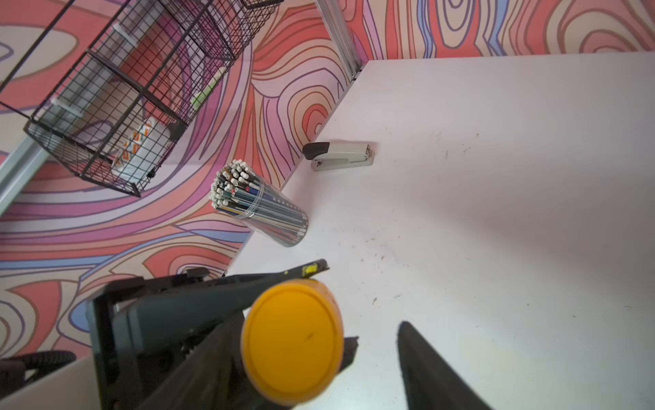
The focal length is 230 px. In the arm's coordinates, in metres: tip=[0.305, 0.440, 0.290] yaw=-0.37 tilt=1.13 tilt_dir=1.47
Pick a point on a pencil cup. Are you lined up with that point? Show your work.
Pencil cup: pixel (259, 209)
Where the gripper would land, going straight down: (318, 335)
Gap right in the image ≈ -0.194 m
Gap up in the image ≈ 0.199 m
Image right, in the arm's axes = (cos(yaw), sin(yaw)) = (cos(-0.37), sin(-0.37)) = (0.932, -0.362)
Image up, in the arm's axes = (-sin(yaw), cos(yaw)) = (0.362, 0.932)
Move = gap right × image right + gap up × image up = -0.194 × (0.932, -0.362) + 0.199 × (0.362, 0.932) = (-0.109, 0.256) m
Target = tip + move = (0.305, 0.440) + (-0.109, 0.256) = (0.196, 0.696) m
Length of the move = √((-0.109)² + 0.256²) = 0.278 m
Lined up (within 0.02 m)? 0.278 ≥ 0.02, so no
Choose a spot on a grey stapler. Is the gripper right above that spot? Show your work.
Grey stapler: pixel (338, 154)
Where the gripper would land, going straight down: (318, 335)
Gap right in the image ≈ -0.077 m (measured parallel to the ground, though from here the point appears right of the landing spot)
Gap up in the image ≈ 0.332 m
Image right, in the arm's axes = (cos(yaw), sin(yaw)) = (cos(-0.37), sin(-0.37)) = (0.932, -0.362)
Image up, in the arm's axes = (-sin(yaw), cos(yaw)) = (0.362, 0.932)
Move = gap right × image right + gap up × image up = -0.077 × (0.932, -0.362) + 0.332 × (0.362, 0.932) = (0.048, 0.337) m
Target = tip + move = (0.305, 0.440) + (0.048, 0.337) = (0.353, 0.777) m
Length of the move = √(0.048² + 0.337²) = 0.340 m
Lined up (within 0.02 m)? 0.340 ≥ 0.02, so no
